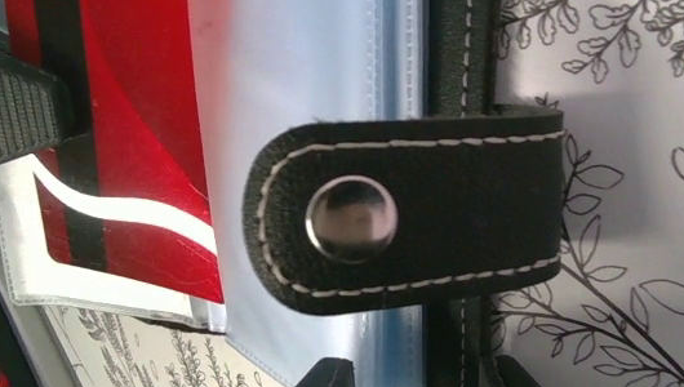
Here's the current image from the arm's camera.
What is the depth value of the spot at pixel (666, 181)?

Its depth is about 6.9 centimeters.

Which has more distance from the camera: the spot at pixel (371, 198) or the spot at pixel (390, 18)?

Looks like the spot at pixel (390, 18).

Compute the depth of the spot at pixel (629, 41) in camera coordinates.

Close to 6.9 centimeters.

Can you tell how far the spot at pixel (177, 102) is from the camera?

12.6 centimeters.

